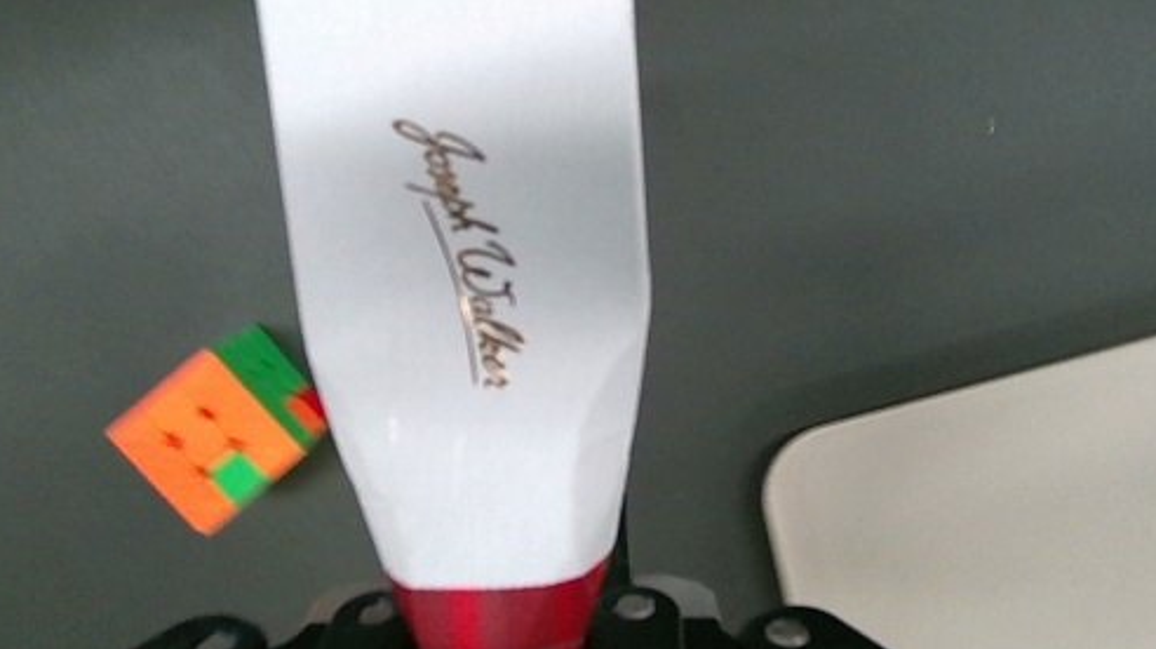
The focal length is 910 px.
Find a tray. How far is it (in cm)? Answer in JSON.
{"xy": [1098, 551], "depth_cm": 45.4}
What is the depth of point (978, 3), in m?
0.421
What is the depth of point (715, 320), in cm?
42.7
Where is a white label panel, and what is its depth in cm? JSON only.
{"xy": [452, 198], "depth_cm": 10.0}
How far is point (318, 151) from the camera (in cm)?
9.9
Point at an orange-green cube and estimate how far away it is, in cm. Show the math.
Position in the image: (210, 433)
Edges: (175, 369), (271, 484)
Size in pixels = sqrt((271 - 175)^2 + (484 - 369)^2) = 150 px
Actual size: about 6.1 cm
Distance = focal length * actual size / size in pixels = 910 * 6.1 / 150 = 37.0 cm
